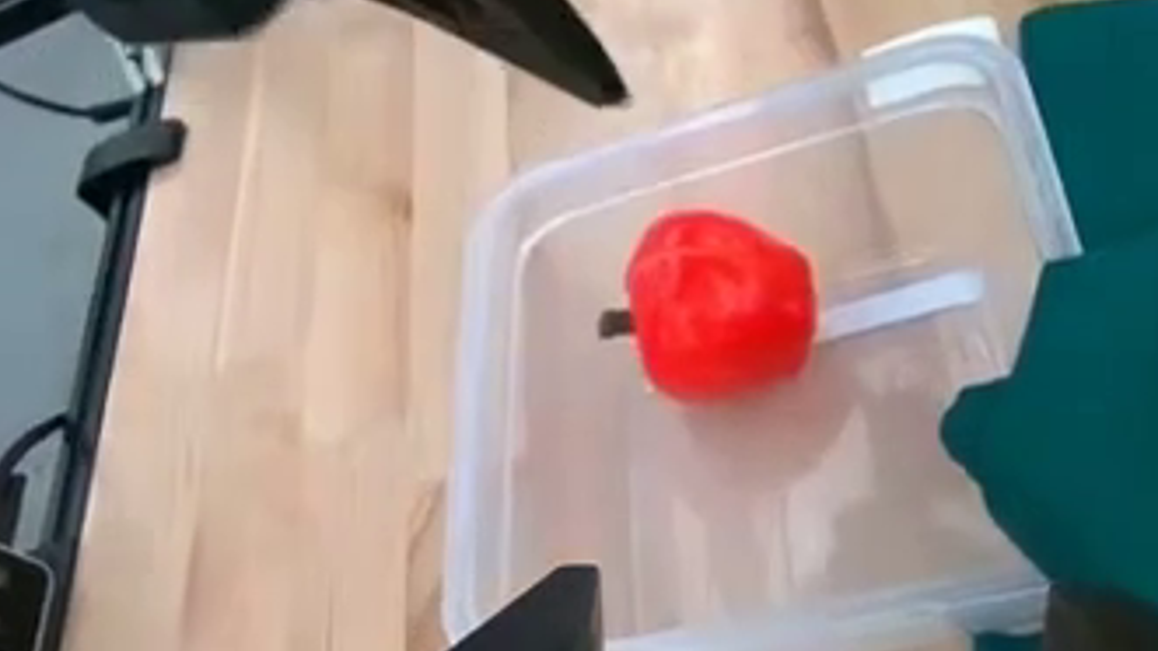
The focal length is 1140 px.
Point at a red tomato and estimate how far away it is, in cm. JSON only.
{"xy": [718, 316], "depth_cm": 32.8}
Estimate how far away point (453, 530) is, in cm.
29.9
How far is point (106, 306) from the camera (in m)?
0.516
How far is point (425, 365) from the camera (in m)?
0.427
